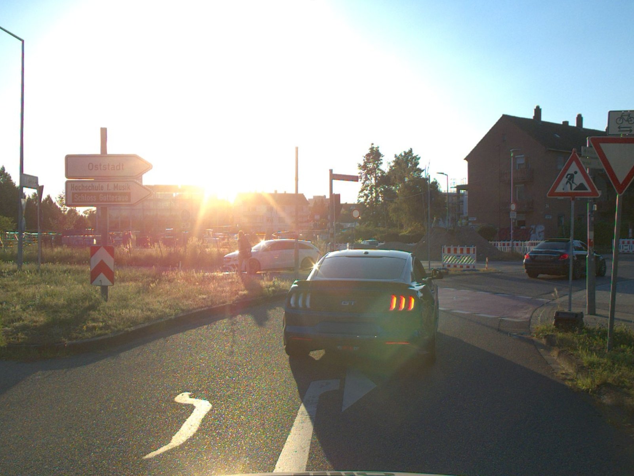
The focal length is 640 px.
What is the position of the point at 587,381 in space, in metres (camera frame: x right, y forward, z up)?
(2.85, 6.80, -1.45)

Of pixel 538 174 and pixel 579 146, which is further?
pixel 579 146

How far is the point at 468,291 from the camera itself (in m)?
19.7

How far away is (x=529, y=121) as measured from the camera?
222ft

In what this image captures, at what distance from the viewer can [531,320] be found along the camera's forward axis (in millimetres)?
12912

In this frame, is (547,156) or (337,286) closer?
(337,286)

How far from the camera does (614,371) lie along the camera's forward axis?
739 cm

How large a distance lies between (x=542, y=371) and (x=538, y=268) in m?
16.2

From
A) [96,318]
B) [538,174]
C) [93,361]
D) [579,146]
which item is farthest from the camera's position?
[579,146]

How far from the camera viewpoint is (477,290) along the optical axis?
793 inches

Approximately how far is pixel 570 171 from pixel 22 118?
2391 cm

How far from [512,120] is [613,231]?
47.3ft

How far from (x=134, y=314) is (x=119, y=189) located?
2682 mm

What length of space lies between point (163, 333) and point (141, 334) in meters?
0.71

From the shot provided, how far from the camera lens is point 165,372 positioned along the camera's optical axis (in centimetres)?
771

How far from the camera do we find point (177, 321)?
11.2 meters

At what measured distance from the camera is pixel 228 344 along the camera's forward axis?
9810 mm

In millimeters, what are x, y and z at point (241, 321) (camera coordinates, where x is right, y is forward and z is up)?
(-1457, 12378, -1539)

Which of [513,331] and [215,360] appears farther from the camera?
[513,331]

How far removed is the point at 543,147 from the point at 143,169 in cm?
5606

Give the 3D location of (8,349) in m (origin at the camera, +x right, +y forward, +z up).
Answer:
(-4.02, 8.30, -1.38)

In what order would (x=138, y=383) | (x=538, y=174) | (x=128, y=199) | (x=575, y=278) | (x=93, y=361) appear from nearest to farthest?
(x=138, y=383) → (x=93, y=361) → (x=128, y=199) → (x=575, y=278) → (x=538, y=174)

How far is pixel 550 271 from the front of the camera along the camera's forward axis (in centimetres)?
2287
